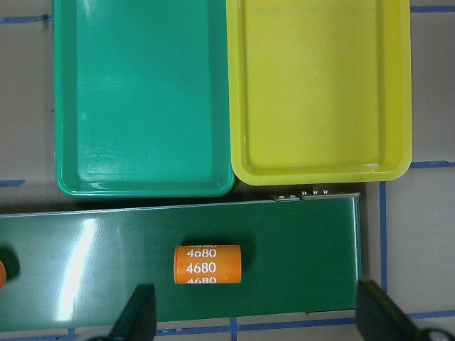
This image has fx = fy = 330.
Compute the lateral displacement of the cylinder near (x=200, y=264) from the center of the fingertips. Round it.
Left 0.05 m
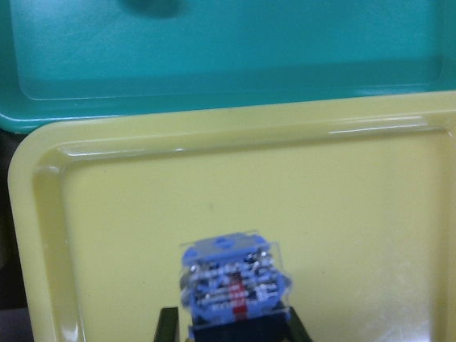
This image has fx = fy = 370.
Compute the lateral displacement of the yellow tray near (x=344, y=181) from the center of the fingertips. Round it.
Right 0.09 m
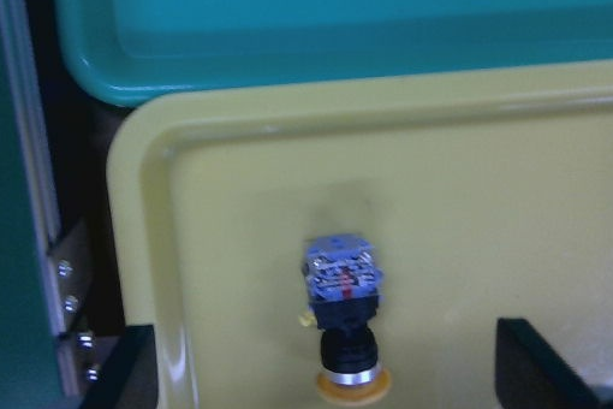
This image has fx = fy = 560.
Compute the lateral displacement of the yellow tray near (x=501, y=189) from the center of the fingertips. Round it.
Right 0.10 m
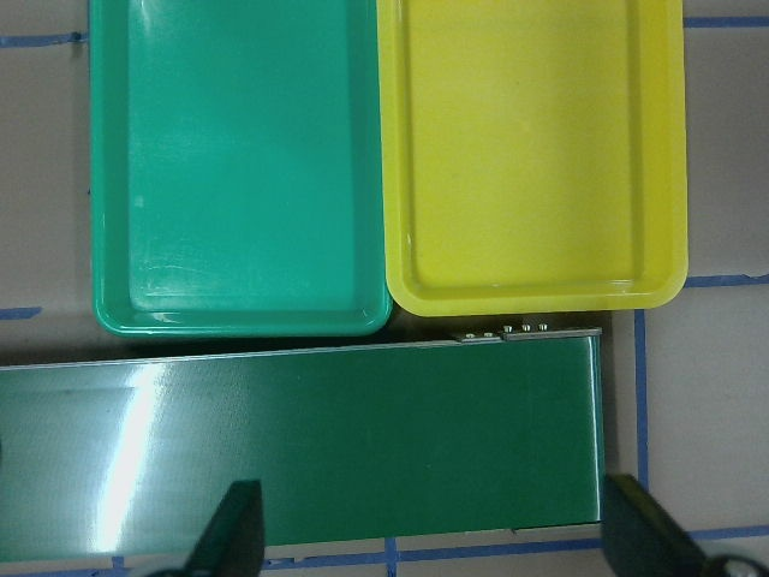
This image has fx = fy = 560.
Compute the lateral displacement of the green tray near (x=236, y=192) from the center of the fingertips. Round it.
Left 0.15 m
